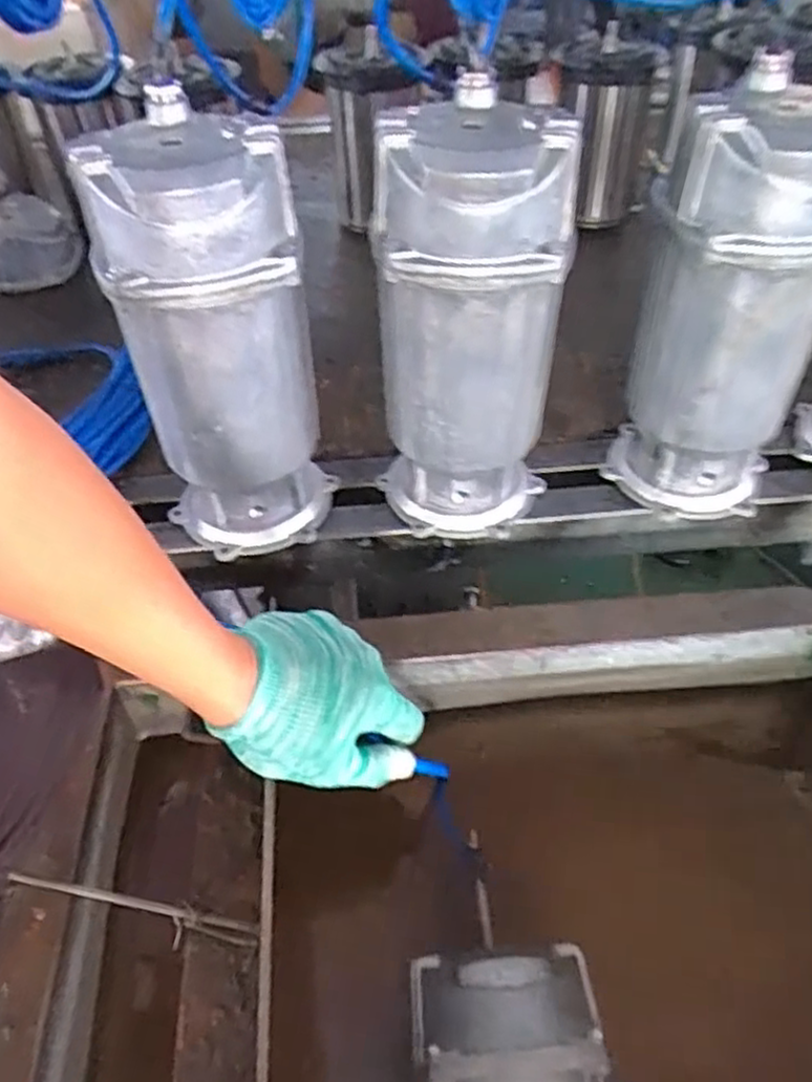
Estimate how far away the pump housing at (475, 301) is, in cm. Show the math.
Edges: (478, 69), (451, 536)
Physical span: about 34.2 cm
Span in the image = sqrt((478 - 451)^2 + (536 - 69)^2) = 468 px
Focal length: about 760 px
Depth = focal length * physical span / span in the image = 760 * 34.2 / 468 = 55.5 cm
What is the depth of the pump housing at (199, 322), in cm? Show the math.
Edges: (159, 85), (268, 551)
Physical span: about 34.6 cm
Span in the image = sqrt((268 - 159)^2 + (551 - 85)^2) = 479 px
Depth = focal length * physical span / span in the image = 760 * 34.6 / 479 = 54.9 cm
